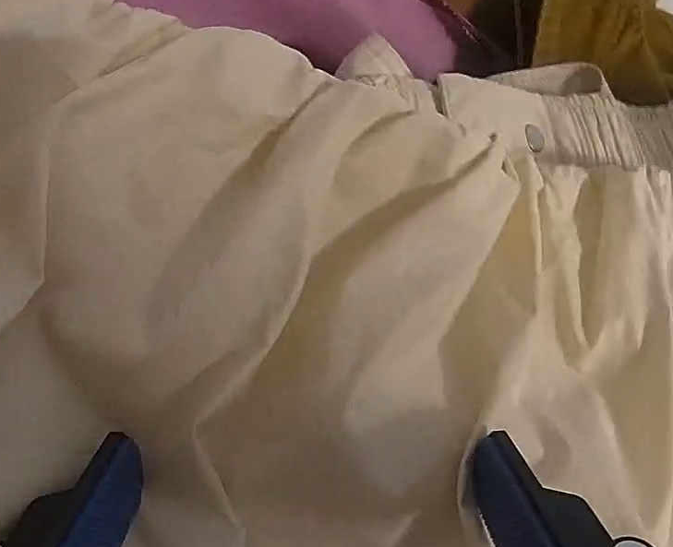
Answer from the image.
(1) How far is the point at (408, 238) from where the picture was taken (centimetres)? Digits only.
Solution: 12.9
(2) Of the point at (652, 62) and the point at (412, 433), which has the smaller depth?
Solution: point at (412, 433)
(3) Tell me the distance from the camera to the point at (228, 390). Measure in centimetres. Digits only.
Solution: 10.9
